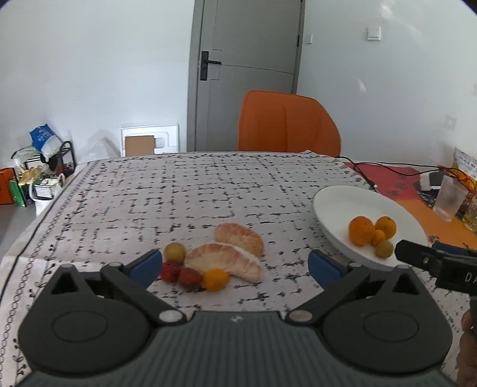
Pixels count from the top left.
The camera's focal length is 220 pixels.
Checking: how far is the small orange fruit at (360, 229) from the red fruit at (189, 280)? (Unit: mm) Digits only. 230
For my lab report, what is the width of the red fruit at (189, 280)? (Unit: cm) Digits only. 2.3
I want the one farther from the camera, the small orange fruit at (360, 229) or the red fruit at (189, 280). small orange fruit
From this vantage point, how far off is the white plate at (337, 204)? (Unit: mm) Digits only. 350
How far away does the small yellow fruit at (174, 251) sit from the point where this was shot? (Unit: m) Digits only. 0.235
